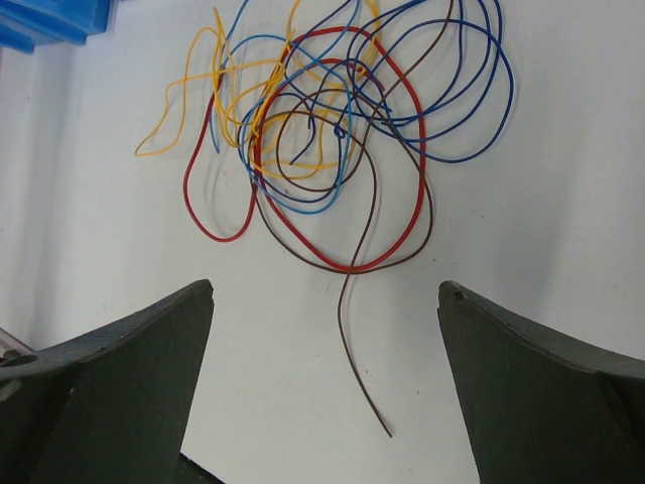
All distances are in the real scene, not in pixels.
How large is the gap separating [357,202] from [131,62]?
0.319 m

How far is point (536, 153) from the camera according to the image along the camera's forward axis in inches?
8.46

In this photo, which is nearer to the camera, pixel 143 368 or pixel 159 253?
pixel 143 368

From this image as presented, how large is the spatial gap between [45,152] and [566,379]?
0.613 m

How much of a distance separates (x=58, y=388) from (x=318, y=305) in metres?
0.221

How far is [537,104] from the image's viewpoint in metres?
0.216

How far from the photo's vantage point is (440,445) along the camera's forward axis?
23.5cm

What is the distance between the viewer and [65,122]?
48.4 centimetres

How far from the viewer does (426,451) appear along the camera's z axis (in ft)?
0.783

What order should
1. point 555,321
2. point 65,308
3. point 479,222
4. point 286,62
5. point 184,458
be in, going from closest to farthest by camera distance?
point 555,321, point 479,222, point 286,62, point 184,458, point 65,308

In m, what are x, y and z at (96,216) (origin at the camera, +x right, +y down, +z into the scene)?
(-0.259, -0.032, 0.439)

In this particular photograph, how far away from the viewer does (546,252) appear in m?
0.210

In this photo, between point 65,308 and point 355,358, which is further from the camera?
point 65,308

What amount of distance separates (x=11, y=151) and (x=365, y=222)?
0.573 m

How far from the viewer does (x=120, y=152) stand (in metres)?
0.419

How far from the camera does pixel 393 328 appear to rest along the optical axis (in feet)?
0.830

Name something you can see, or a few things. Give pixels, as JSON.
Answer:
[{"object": "cables", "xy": [323, 151]}]

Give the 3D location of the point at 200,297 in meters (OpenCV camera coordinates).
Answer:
(-0.044, 0.018, 0.135)
